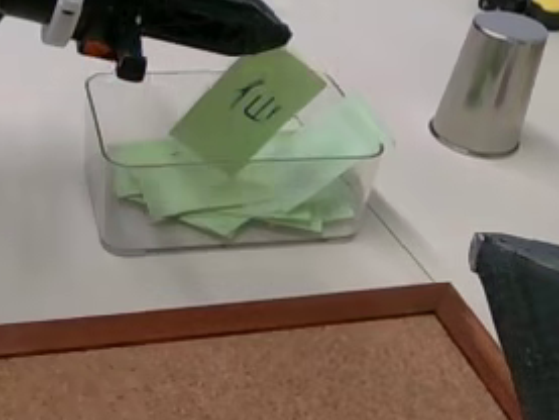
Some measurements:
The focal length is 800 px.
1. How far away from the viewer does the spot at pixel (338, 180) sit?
43.9 cm.
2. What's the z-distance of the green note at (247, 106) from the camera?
41.3 cm.
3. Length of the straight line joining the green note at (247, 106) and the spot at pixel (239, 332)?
12.0 cm.
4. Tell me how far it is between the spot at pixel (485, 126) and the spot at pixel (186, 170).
23.2 cm.
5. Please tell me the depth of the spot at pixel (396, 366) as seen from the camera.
36.0 cm.
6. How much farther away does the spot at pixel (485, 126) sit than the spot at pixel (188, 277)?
14.6 cm.
